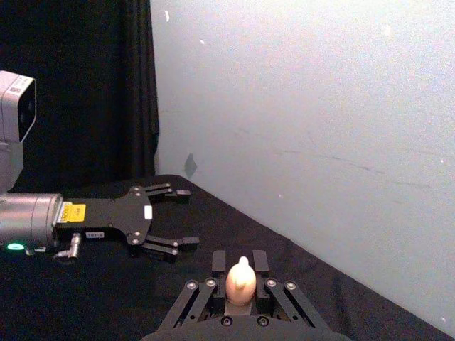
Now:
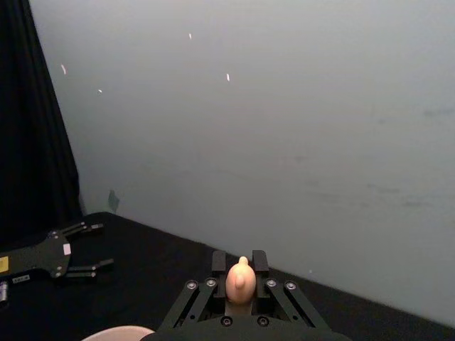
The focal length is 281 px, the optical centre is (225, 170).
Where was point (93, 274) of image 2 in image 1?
[174, 252]
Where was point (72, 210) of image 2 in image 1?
[147, 166]
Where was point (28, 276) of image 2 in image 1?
[102, 234]
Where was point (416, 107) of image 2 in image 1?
out of view
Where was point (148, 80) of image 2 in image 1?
[264, 32]
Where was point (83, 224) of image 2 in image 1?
[168, 186]
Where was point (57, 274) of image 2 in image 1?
[135, 241]
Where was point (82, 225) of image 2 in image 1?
[167, 187]
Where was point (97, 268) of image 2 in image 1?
[179, 245]
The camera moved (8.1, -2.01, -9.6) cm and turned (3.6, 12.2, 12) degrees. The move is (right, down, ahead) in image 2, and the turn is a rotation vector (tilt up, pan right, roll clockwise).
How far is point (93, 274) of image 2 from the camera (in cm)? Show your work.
In image 1: (174, 252)
Lens distortion: small
Without the rotation = (174, 252) rotated by (-3.6, -12.2, -12) degrees = (129, 293)
Shift in x = 129 - 93 = 36 px
Pixels from centre = 129 - 225 = -96 px
Depth = (focal length · move right - pixels from centre · move ahead) / shift = (281 · 8.1 - (-96) · (-9.6)) / 36 = (2276.1 - 921.6) / 36 = 1354.5 / 36 = 37.6 cm
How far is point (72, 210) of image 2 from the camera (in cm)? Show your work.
In image 1: (147, 166)
Lens distortion: small
Without the rotation = (147, 166) rotated by (-3.6, -12.2, -12) degrees = (80, 208)
Shift in x = 80 - 72 = 8 px, too small to triangulate
Estimated depth ≈ 96.1 cm
